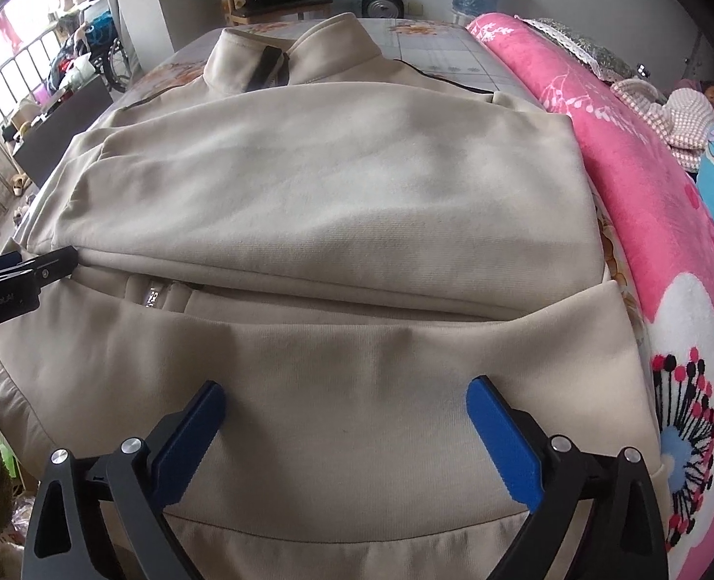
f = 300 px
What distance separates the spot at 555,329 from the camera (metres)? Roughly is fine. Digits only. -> 0.10
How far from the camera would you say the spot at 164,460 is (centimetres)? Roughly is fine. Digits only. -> 6
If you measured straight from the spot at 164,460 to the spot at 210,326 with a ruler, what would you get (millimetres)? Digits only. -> 64
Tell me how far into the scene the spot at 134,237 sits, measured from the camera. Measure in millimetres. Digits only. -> 126
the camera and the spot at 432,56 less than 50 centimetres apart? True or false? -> True
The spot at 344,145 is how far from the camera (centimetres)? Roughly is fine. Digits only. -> 17
